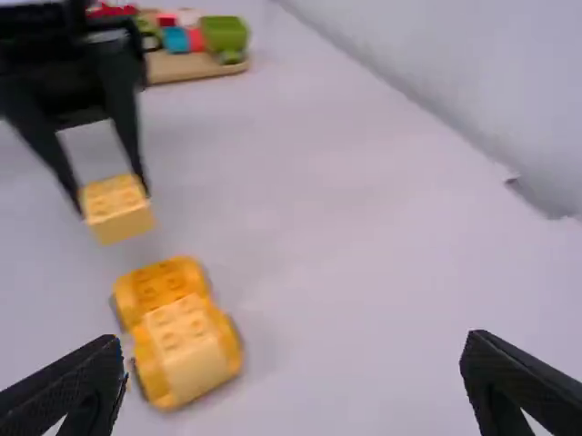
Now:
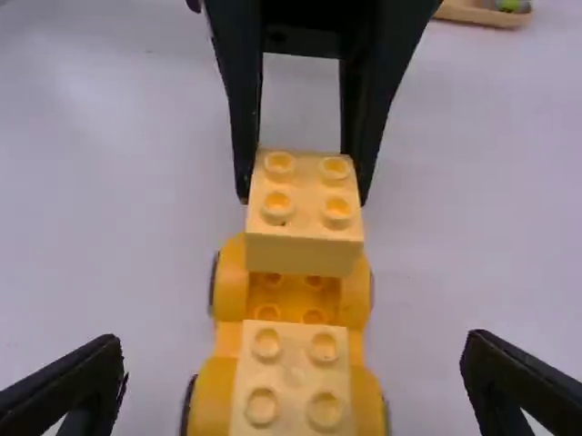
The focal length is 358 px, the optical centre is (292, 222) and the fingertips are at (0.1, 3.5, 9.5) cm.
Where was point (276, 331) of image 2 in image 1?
[161, 310]
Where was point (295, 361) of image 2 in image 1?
[176, 317]
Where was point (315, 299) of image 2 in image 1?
[176, 292]
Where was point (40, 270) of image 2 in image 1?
out of view
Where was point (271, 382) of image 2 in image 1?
[169, 330]
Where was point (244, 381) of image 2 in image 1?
[156, 336]
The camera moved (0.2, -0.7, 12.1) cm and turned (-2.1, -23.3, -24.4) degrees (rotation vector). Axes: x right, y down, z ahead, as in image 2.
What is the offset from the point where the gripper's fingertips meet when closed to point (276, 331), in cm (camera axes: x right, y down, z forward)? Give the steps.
Match in image 1: (161, 310)
Lens distortion: small
Corrected for the turn = (161, 310) rotated by (2.1, 23.3, 24.4) degrees = (289, 263)
Parallax in y = 263 - 331 = -68 px
Pixels from centre = 263 - 222 = 41 px
Depth = (focal length * move down - pixels from centre * move ahead) / parallax = (358 * (-0.7) - 41 * 12.1) / (-68) = (-250.6 - 496.1) / (-68) = -746.7 / (-68) = 11.0 cm
Right of the camera = (x - centre x) * depth / focal length = (276 - 292) * 11.0 / 358 = -0.5 cm
Down from the camera = (y - centre y) * depth / focal length = (331 - 222) * 11.0 / 358 = 3.3 cm
From the fingertips = (right, down, depth) - fingertips = (-0.5, 3.3, 11.0) - (0.1, 3.5, 9.5) = (-0.6, -0.2, 1.5) cm
Between the fingers? maybe
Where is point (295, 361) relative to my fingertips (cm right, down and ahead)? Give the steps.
Match in image 1: (176, 317)
Lens distortion: small
Corrected for the turn = (176, 317) rotated by (2.1, 23.3, 24.4) degrees = (298, 275)
Parallax in y = 275 - 361 = -86 px
Pixels from centre = 275 - 222 = 53 px
Depth = (focal length * move down - pixels from centre * move ahead) / parallax = (358 * (-0.7) - 53 * 12.1) / (-86) = (-250.6 - 641.3) / (-86) = -891.9 / (-86) = 10.4 cm
Right of the camera = (x - centre x) * depth / focal length = (295 - 292) * 10.4 / 358 = 0.1 cm
Down from the camera = (y - centre y) * depth / focal length = (361 - 222) * 10.4 / 358 = 4.0 cm
From the fingertips = (right, down, depth) - fingertips = (0.1, 4.0, 10.4) - (0.1, 3.5, 9.5) = (0.0, 0.5, 0.9) cm
Between the fingers? maybe
